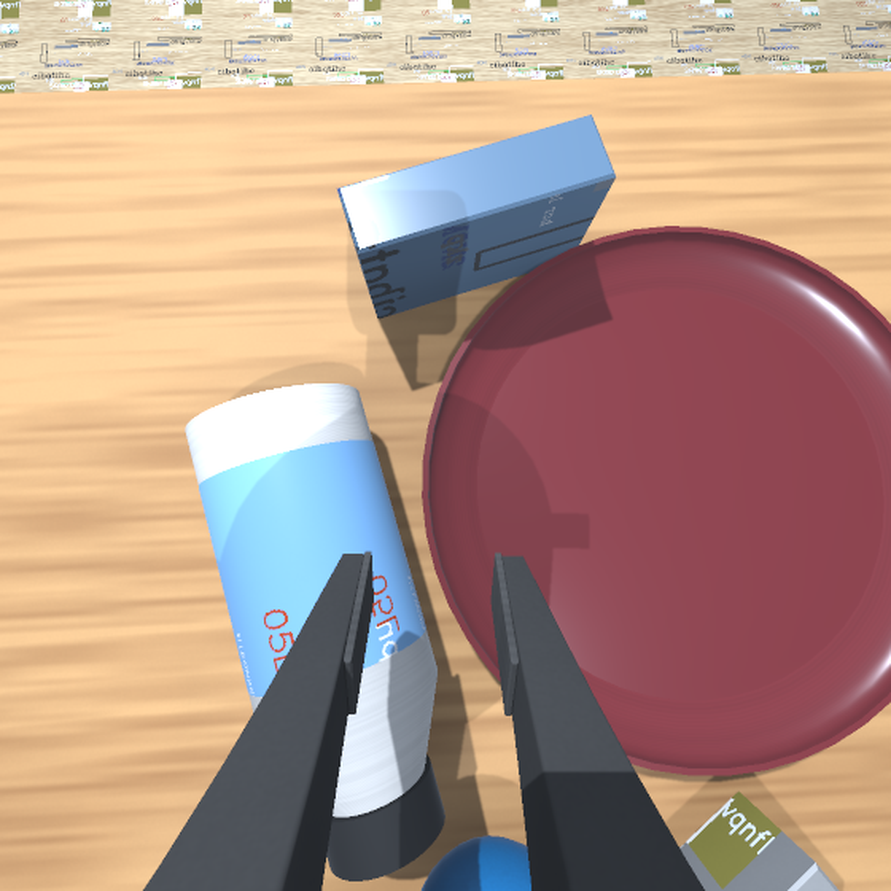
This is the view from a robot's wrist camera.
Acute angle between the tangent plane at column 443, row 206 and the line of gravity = 90 deg
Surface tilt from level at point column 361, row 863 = 14 deg
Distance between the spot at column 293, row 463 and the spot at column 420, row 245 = 6.3 centimetres
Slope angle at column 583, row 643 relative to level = 0 deg
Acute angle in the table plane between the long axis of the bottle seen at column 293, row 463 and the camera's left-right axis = 73 deg
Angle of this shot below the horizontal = 83 deg
